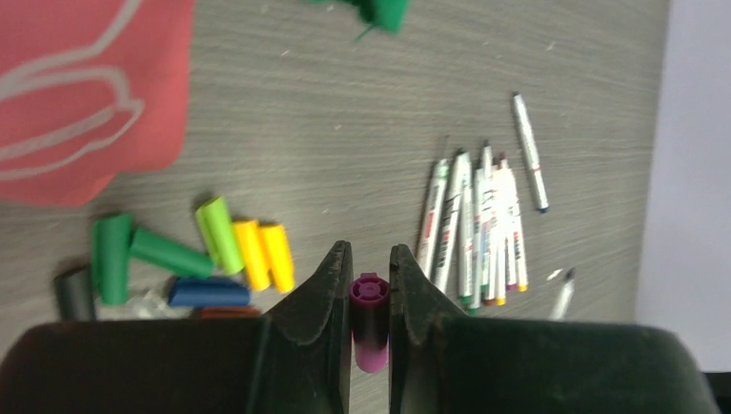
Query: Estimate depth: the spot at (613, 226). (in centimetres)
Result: 55.2 cm.
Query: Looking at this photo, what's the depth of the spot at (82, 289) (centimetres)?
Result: 17.9 cm.
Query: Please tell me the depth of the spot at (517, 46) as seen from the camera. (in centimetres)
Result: 36.3 cm.
